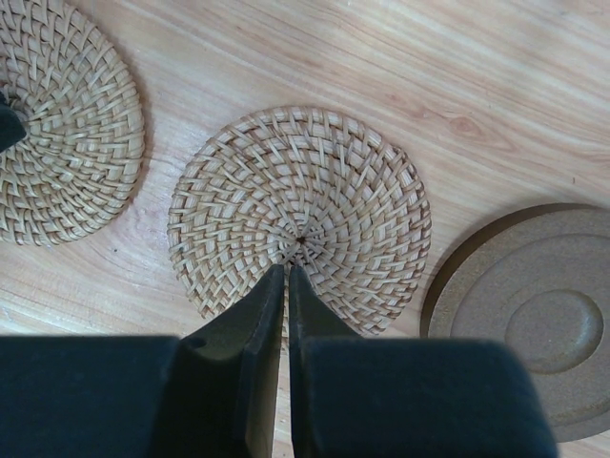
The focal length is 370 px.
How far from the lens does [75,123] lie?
0.454 feet

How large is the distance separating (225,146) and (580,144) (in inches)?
5.43

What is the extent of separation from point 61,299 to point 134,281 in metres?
0.036

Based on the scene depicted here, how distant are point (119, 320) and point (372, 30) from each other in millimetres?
160

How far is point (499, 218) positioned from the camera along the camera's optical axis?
0.151 meters

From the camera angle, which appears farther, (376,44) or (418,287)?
(418,287)

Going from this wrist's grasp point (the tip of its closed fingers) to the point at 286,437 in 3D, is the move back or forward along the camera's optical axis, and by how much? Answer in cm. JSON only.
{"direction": "forward", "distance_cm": 3.4}

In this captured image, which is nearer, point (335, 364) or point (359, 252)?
point (335, 364)

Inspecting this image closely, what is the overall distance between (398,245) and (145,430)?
12.8cm

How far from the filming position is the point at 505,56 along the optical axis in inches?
5.30

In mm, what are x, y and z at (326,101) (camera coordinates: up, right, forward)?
(47, 9, 140)

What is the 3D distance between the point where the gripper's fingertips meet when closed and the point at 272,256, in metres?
0.010

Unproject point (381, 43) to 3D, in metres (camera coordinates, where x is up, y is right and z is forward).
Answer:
(0.067, 0.029, 0.134)

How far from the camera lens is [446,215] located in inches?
5.95

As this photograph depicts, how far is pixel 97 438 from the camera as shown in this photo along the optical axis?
0.094ft

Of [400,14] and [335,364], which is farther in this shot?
[400,14]

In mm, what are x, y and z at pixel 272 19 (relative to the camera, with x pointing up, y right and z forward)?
(74, -11, 133)

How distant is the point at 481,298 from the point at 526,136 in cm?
6.6

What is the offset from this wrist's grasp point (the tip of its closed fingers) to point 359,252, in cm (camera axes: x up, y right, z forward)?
(0.9, 3.0, 0.1)

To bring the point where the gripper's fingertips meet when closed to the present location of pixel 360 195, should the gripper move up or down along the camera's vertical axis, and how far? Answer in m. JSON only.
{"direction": "up", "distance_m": 0.032}

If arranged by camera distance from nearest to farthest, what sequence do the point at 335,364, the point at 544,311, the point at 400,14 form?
the point at 335,364, the point at 400,14, the point at 544,311

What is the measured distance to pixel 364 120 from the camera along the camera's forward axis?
141 mm

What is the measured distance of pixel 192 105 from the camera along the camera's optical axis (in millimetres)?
141

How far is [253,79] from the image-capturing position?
5.44 inches

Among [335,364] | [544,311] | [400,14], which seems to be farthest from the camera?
[544,311]

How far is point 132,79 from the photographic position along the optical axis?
0.138m

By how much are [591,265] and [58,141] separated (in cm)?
21.4
